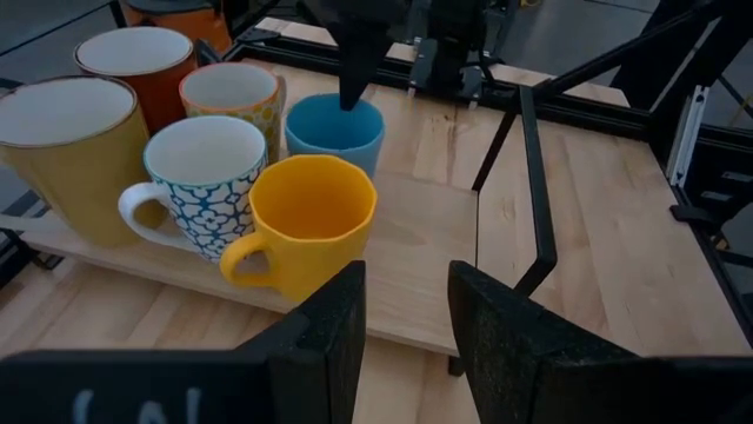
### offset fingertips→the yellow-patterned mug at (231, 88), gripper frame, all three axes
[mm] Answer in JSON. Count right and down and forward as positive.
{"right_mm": -143, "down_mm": -47, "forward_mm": 259}

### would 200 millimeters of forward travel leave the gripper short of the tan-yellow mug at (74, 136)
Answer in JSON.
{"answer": false}

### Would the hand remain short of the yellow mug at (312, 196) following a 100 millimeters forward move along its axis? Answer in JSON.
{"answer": true}

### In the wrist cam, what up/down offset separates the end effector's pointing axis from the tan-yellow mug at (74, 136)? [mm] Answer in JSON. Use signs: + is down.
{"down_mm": -19}

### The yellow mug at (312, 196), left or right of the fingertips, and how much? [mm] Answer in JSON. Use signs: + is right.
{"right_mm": -64}

